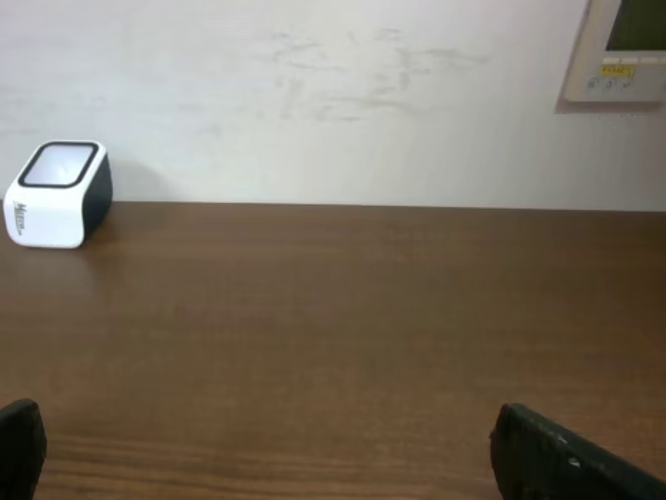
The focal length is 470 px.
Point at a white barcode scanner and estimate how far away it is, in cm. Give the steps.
Location: (59, 193)
Endpoints: (6, 195), (112, 195)
Size in the image = 112 - 6 = 106 px
Actual size ≈ 12.1 cm
Depth = focal length · actual size / size in the image = 470 · 12.1 / 106 = 53.7 cm
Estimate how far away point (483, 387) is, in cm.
33.6
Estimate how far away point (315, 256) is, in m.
0.508
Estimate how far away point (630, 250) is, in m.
0.521
